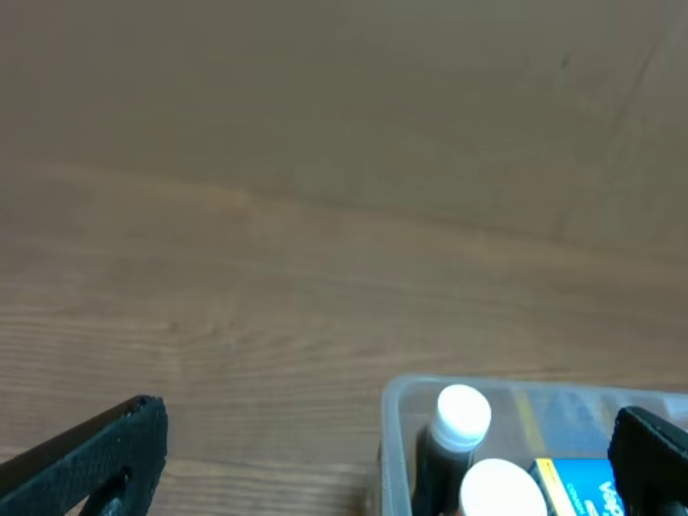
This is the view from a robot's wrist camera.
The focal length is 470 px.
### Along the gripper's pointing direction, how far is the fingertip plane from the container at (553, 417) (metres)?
0.163 meters.

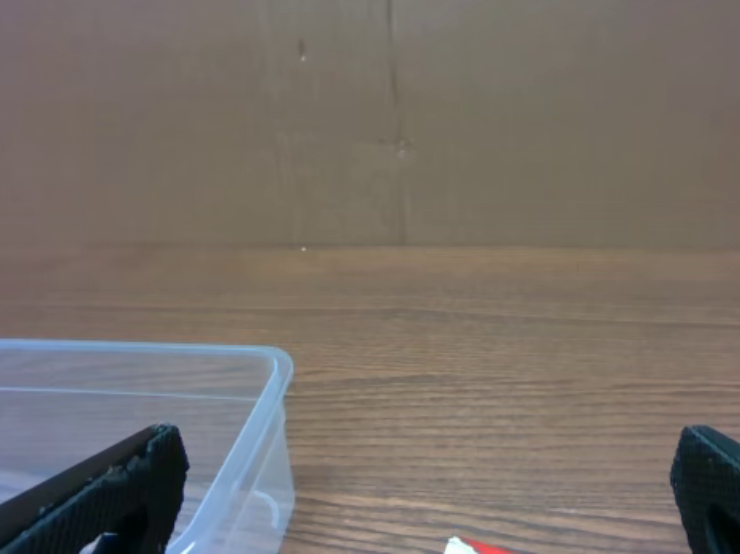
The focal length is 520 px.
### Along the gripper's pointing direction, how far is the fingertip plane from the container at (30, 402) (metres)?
0.178 meters.

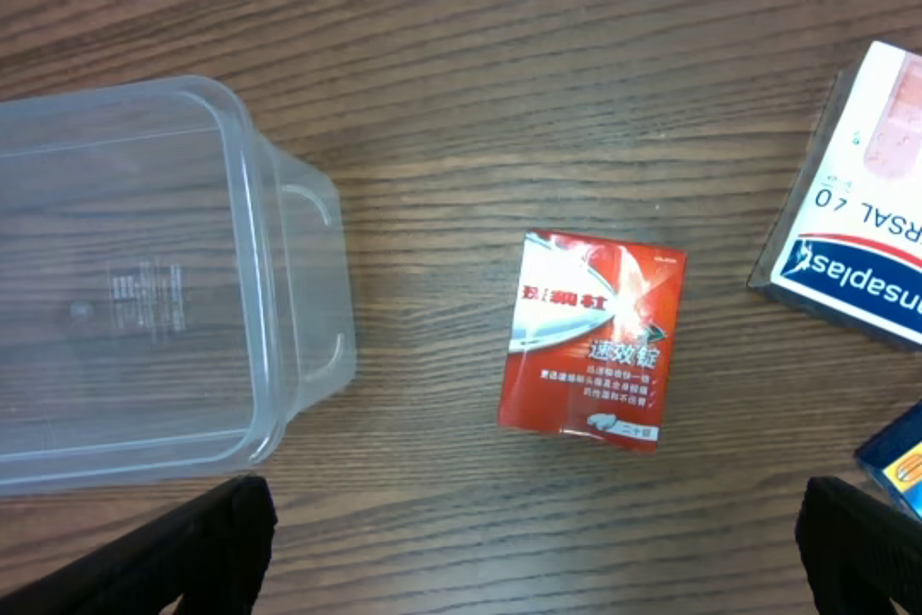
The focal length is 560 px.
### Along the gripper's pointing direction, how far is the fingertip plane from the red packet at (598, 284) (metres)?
0.148 meters.

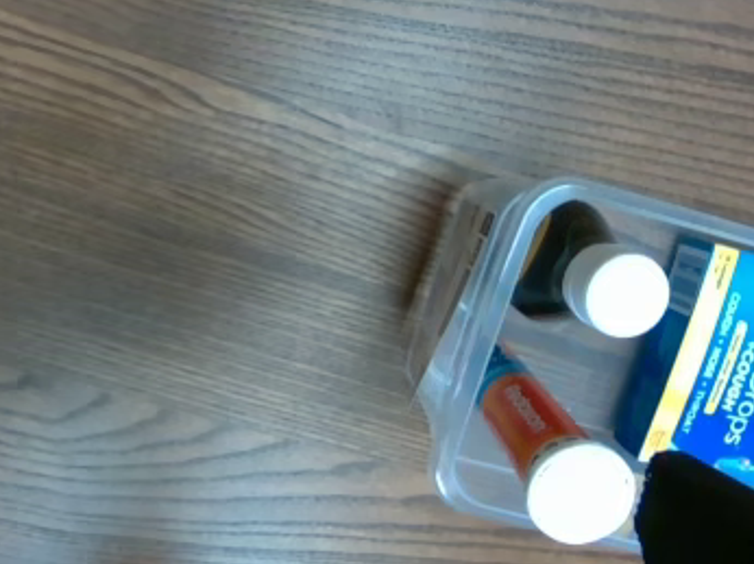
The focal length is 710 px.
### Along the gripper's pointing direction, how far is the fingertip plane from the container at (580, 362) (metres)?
0.229 meters.

